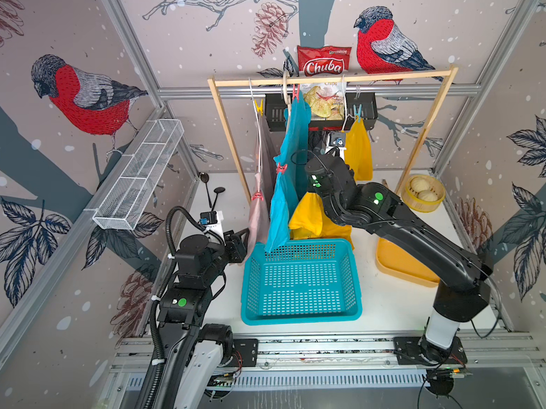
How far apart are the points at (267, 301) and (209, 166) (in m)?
0.73
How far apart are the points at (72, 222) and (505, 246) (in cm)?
129.2
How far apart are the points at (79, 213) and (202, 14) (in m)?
0.66
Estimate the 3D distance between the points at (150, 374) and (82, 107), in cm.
65.6
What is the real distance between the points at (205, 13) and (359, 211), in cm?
78.4
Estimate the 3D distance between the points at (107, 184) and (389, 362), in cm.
94.6
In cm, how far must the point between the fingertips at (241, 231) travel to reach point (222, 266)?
14.3
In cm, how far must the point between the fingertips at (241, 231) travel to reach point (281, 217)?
15.7
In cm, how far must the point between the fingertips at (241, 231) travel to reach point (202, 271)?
21.2
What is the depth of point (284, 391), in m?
0.69
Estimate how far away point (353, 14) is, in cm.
79.9
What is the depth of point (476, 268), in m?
0.43
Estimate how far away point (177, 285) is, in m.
0.53
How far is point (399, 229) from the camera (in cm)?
43.3
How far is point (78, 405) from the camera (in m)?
0.68
